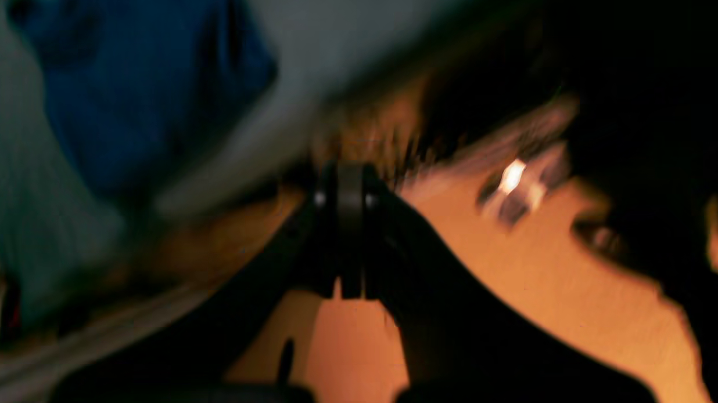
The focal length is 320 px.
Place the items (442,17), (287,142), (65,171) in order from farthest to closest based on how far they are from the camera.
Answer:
1. (65,171)
2. (287,142)
3. (442,17)

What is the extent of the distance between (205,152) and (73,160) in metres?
0.147

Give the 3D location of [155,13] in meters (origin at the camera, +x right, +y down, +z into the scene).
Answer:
(-0.163, -0.150, 0.252)

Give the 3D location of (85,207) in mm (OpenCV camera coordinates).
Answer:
(-316, 7, 364)

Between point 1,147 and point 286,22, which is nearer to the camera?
point 286,22

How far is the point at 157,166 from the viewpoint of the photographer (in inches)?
10.71

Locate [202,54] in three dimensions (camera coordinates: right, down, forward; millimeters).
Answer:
(-118, -111, 238)

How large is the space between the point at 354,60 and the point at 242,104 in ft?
0.298

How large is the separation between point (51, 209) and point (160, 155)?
0.272 metres

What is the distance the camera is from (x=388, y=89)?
20.1 cm

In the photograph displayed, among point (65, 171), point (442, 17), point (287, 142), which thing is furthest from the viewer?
point (65, 171)

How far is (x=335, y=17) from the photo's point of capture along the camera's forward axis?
196mm

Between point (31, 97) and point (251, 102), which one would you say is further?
point (31, 97)

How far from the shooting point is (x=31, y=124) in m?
0.412

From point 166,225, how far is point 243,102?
17.0cm

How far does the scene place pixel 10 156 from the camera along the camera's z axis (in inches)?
17.60

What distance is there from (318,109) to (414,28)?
7.6 centimetres

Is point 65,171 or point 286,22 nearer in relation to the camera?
point 286,22

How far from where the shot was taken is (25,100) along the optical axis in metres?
0.410

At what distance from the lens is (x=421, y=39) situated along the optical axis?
0.178m

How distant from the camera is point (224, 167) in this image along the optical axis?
25.4 centimetres

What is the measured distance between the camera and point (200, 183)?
10.68 inches

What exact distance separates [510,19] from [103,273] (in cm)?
49.9
